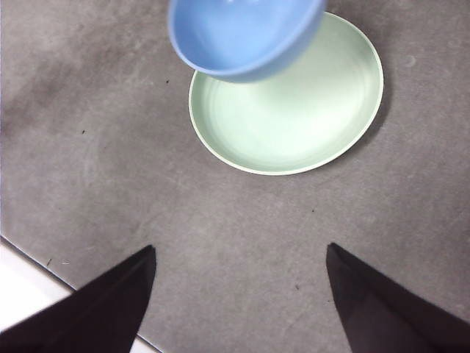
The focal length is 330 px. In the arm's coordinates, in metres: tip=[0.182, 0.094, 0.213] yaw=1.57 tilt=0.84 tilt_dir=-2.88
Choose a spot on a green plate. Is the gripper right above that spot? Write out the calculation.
Green plate: at (288, 123)
Where the gripper would land: (299, 297)
Error right in the picture ≈ 0.001 m
Error up in the picture ≈ 0.174 m
Picture right, in the arm's axes = (cos(yaw), sin(yaw)) = (cos(1.57), sin(1.57)) = (0.001, 1.000)
Picture up, in the arm's axes = (-sin(yaw), cos(yaw)) = (-1.000, 0.001)
Move = error right × picture right + error up × picture up = 0.001 × (0.001, 1.000) + 0.174 × (-1.000, 0.001) = (-0.174, 0.001) m
Goal = tip + move = (0.182, 0.094) + (-0.174, 0.001) = (0.008, 0.095) m
Distance to move = √((-0.174)² + 0.001²) = 0.174 m
Lined up (within 0.02 m)? 0.174 ≥ 0.02, so no
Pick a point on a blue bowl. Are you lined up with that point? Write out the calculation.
Blue bowl: at (236, 40)
Where the gripper would land: (299, 297)
Error right in the picture ≈ -0.035 m
Error up in the picture ≈ 0.222 m
Picture right, in the arm's axes = (cos(yaw), sin(yaw)) = (cos(1.57), sin(1.57)) = (0.001, 1.000)
Picture up, in the arm's axes = (-sin(yaw), cos(yaw)) = (-1.000, 0.001)
Move = error right × picture right + error up × picture up = -0.035 × (0.001, 1.000) + 0.222 × (-1.000, 0.001) = (-0.222, -0.035) m
Goal = tip + move = (0.182, 0.094) + (-0.222, -0.035) = (-0.040, 0.059) m
Distance to move = √((-0.222)² + (-0.035)²) = 0.225 m
Lined up (within 0.02 m)? 0.225 ≥ 0.02, so no
